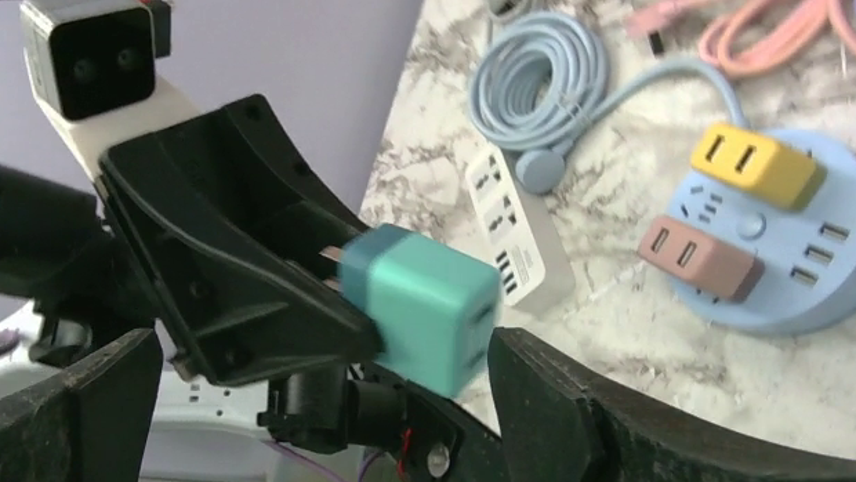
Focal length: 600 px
Would rotating the camera to the right push the yellow plug @ [742, 158] further from the centre of view?
Answer:
No
To push the yellow plug @ [742, 158] away from the teal plug @ [416, 283], which side of the yellow plug @ [742, 158] does my hand go on, right or left, from the camera's view?
Answer:
Left
